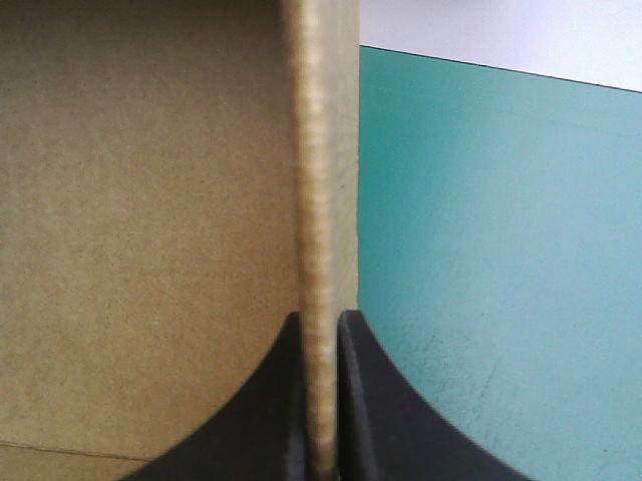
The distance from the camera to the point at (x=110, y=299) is 6.8 inches.
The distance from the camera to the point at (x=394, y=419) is 2.9 inches.
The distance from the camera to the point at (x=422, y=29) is 22.0 inches.
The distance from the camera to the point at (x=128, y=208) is 6.6 inches.
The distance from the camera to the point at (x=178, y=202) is 6.5 inches.
